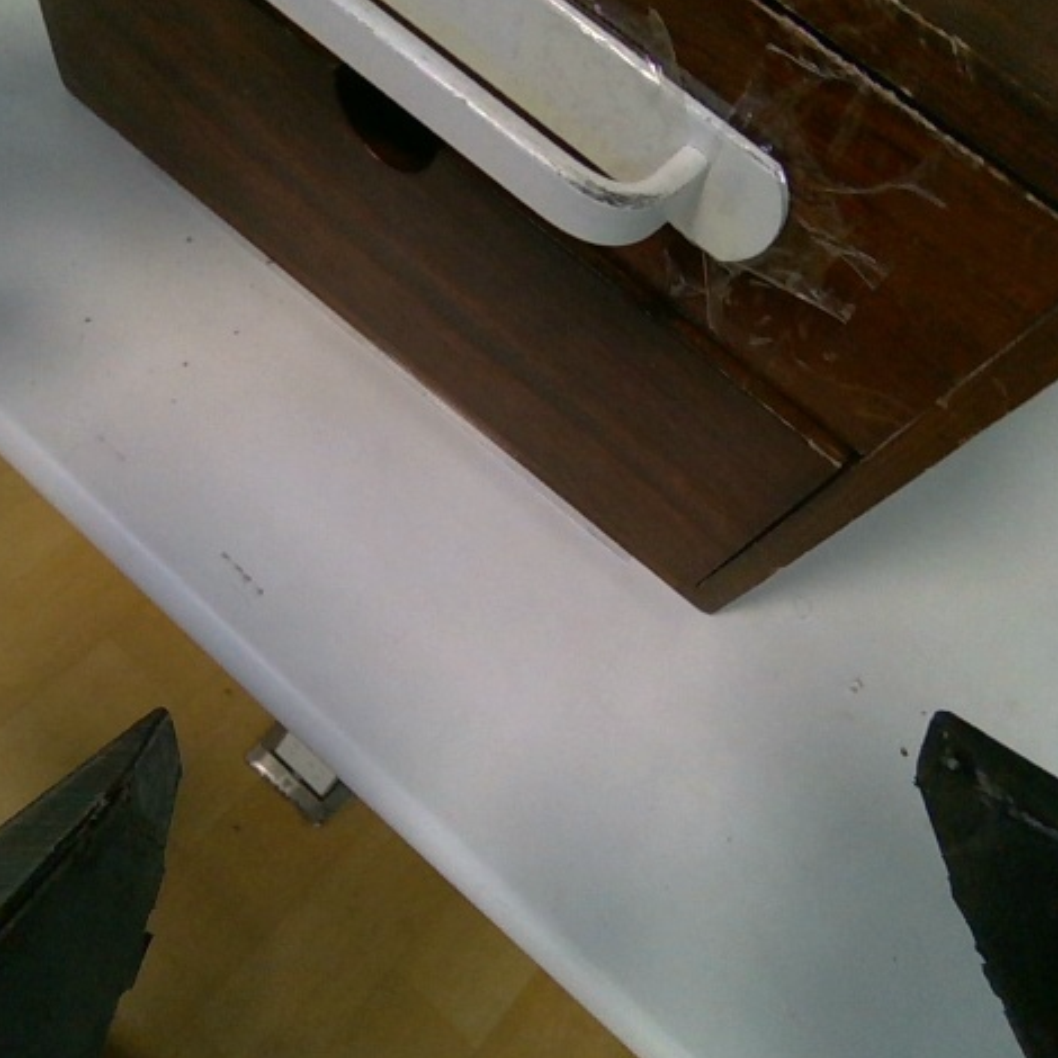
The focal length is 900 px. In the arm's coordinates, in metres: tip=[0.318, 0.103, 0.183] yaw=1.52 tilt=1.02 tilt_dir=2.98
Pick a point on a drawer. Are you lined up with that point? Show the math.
Drawer: at (908, 275)
Where the gripper would land, going straight down: (288, 976)
Offset right in the picture ~ 0.093 m
Offset up in the picture ~ 0.112 m
Picture right, in the arm's axes = (cos(yaw), sin(yaw)) = (cos(1.52), sin(1.52)) = (0.051, 0.999)
Picture up, in the arm's axes = (-sin(yaw), cos(yaw)) = (-0.999, 0.051)
Move = offset right * picture right + offset up * picture up = 0.093 * (0.051, 0.999) + 0.112 * (-0.999, 0.051) = (-0.107, 0.099) m
Target = tip + move = (0.318, 0.103) + (-0.107, 0.099) = (0.211, 0.202) m
Distance to move = sqrt((-0.107)**2 + 0.099**2) = 0.146 m
Lined up (within 0.02 m)? 0.146 >= 0.02, so no
